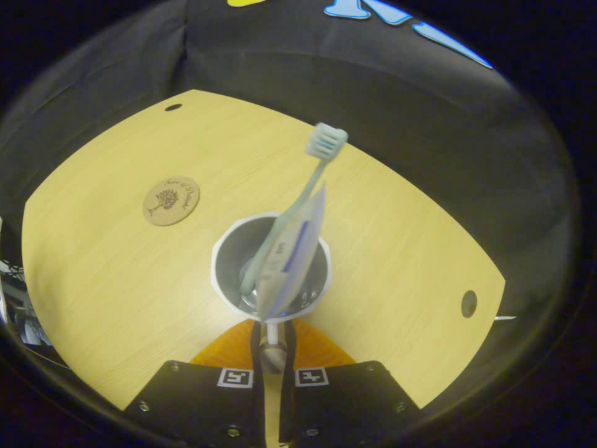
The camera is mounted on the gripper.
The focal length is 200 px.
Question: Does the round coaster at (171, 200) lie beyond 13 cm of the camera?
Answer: Yep.

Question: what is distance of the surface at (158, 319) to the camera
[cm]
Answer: 15.9

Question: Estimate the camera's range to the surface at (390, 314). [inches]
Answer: 8.0

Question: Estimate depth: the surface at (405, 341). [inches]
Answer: 7.2

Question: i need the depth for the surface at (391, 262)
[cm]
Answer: 24.4

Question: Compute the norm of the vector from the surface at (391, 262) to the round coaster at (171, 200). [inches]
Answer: 12.5

